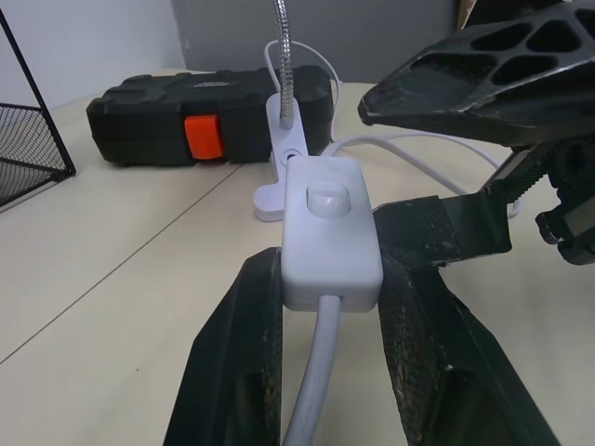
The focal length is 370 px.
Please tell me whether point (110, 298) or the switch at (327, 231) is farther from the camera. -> point (110, 298)
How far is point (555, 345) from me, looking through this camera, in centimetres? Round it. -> 18 centimetres
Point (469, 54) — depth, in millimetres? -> 72 millimetres
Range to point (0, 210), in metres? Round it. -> 0.32 metres
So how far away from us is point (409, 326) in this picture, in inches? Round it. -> 3 inches
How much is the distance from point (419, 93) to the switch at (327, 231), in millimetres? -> 38 millimetres
